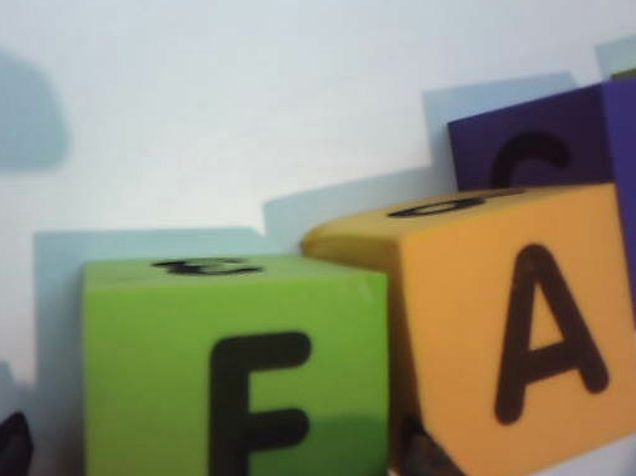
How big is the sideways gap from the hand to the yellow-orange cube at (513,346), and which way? Right by 54 millimetres
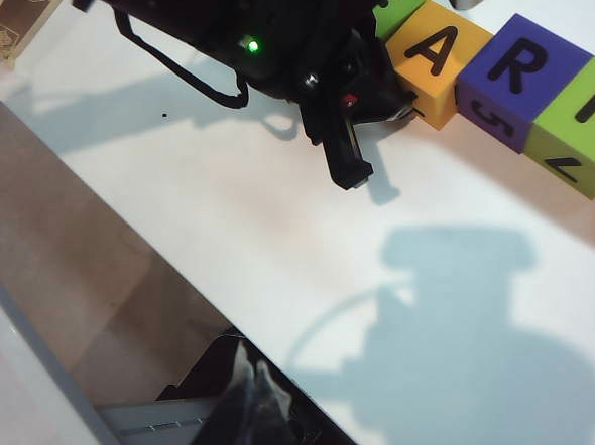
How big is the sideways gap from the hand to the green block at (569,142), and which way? Right by 149 millimetres
